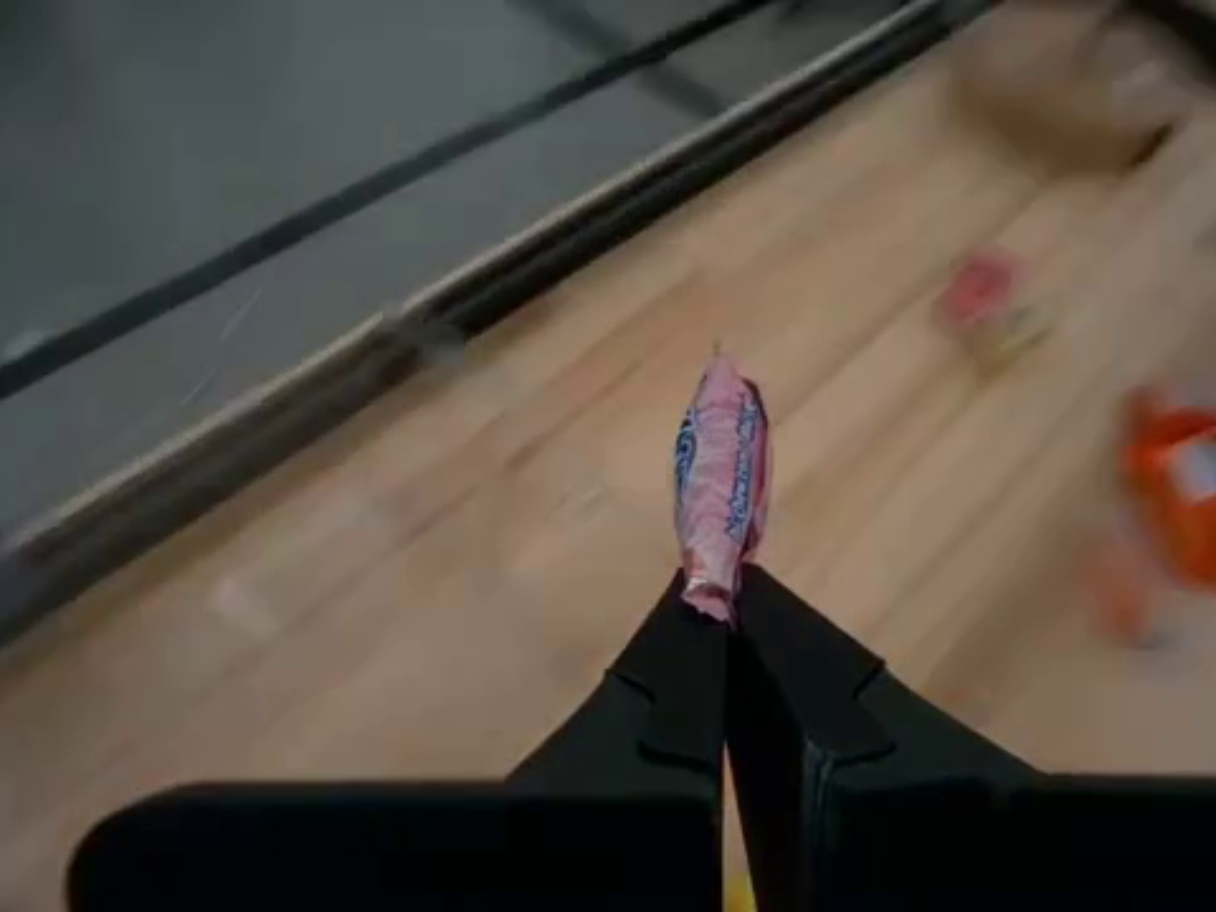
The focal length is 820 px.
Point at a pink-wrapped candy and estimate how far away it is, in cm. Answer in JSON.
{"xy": [723, 439], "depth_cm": 11.4}
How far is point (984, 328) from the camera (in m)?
0.423
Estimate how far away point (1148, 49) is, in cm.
52.6
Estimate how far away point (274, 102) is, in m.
1.836
